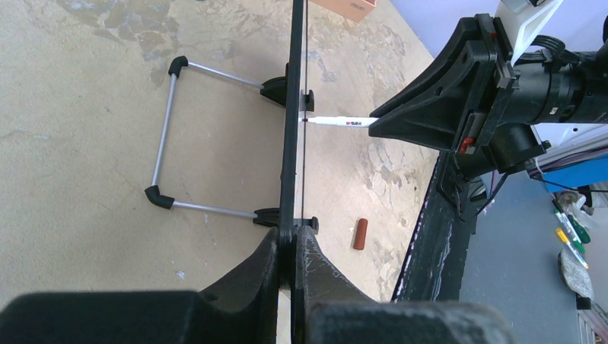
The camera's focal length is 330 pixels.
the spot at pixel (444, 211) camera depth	53.4 centimetres
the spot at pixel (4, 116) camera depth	24.3 centimetres
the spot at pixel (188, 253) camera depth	28.3 centimetres
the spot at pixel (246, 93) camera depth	38.2 centimetres
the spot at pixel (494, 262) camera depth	58.0 centimetres
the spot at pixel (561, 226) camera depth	85.0 centimetres
